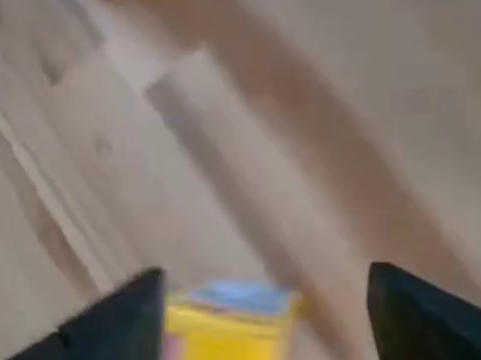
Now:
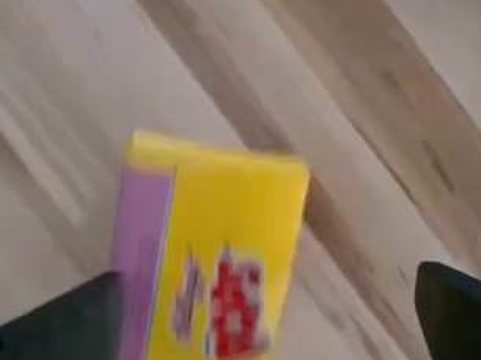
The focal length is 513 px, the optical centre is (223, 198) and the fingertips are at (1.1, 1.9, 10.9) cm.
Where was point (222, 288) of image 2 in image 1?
out of view
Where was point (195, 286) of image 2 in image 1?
out of view
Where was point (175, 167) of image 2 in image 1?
[189, 334]
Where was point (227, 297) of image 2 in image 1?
out of view
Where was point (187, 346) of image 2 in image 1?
out of view
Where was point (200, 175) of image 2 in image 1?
[206, 340]
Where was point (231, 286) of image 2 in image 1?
out of view
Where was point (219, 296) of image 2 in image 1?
out of view
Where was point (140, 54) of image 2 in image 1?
[190, 201]
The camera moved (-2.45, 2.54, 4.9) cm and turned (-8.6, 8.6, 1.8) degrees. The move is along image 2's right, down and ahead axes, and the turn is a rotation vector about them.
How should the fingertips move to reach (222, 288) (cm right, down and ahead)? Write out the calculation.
Same point in image 1: out of view, so can't triangulate
Estimated depth ≈ 11.6 cm
Right of the camera = (x - centre x) * depth / focal length = (222 - 223) * 11.6 / 513 = 0.0 cm
Down from the camera = (y - centre y) * depth / focal length = (288 - 198) * 11.6 / 513 = 2.0 cm
From the fingertips = (right, down, depth) - fingertips = (0.0, 2.0, 11.6) - (1.1, 1.9, 10.9) = (-1.1, 0.1, 0.7) cm
Between the fingers? maybe
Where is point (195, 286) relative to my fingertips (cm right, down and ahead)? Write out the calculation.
Same point in image 1: out of view, so can't triangulate
Estimated depth ≈ 11.6 cm
Right of the camera = (x - centre x) * depth / focal length = (195 - 223) * 11.6 / 513 = -0.6 cm
Down from the camera = (y - centre y) * depth / focal length = (286 - 198) * 11.6 / 513 = 2.0 cm
From the fingertips = (right, down, depth) - fingertips = (-0.6, 2.0, 11.6) - (1.1, 1.9, 10.9) = (-1.7, 0.1, 0.7) cm
Between the fingers? maybe
